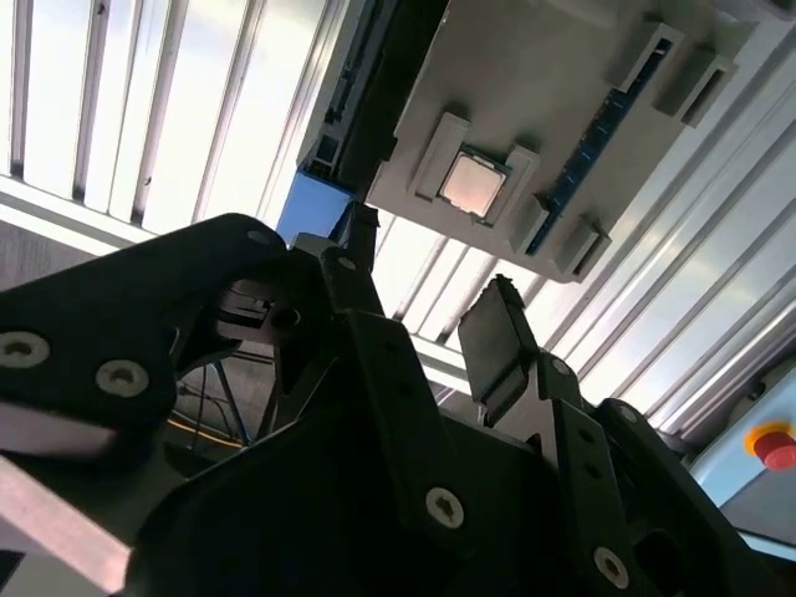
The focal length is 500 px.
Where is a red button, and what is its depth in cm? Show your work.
Pixel: (775, 448)
Endpoints: (774, 432), (774, 470)
Span in pixels = 470 - 432 = 38 px
Actual span ≈ 2.9 cm
Depth = focal length × actual span / span in pixels = 500 × 2.9 / 38 = 38.2 cm
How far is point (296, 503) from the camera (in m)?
0.064
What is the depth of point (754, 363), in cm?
39.5
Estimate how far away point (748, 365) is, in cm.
39.6
